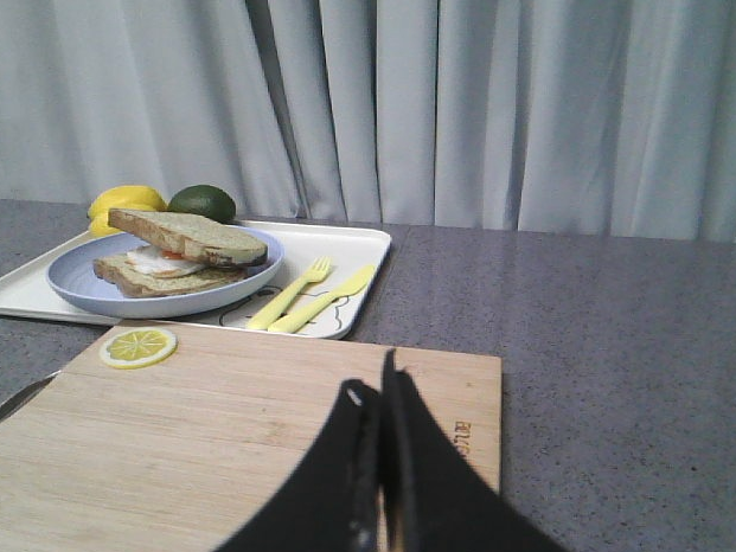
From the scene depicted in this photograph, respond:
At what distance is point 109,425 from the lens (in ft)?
1.280

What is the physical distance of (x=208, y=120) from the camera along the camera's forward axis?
777 millimetres

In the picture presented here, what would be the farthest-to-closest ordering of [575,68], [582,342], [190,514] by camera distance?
[575,68], [582,342], [190,514]

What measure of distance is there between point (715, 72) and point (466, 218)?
1.036 ft

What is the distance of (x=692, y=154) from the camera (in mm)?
672

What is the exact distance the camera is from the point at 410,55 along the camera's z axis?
2.253ft

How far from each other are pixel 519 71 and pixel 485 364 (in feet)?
1.292

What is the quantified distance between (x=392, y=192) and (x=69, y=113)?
1.564ft

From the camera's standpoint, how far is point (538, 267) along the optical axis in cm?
65.2

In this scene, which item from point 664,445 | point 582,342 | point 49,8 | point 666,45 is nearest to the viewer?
point 664,445

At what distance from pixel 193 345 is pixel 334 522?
17.13 inches

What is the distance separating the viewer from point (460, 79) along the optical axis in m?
0.677

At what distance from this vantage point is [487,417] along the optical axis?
0.390 m

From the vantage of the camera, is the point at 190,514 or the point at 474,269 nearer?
the point at 190,514

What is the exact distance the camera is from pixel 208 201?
2.295 feet

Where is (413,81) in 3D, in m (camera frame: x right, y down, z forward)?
(0.054, -0.235, 0.700)

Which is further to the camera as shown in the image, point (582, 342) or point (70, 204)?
point (70, 204)

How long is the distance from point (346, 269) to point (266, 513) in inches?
22.42

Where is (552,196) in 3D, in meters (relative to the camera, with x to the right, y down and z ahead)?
(0.230, -0.100, 0.728)

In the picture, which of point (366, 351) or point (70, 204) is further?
point (70, 204)

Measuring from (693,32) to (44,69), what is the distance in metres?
0.815

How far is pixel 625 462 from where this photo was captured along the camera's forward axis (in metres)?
0.377

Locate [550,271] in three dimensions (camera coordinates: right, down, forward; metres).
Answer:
(0.200, -0.005, 0.642)
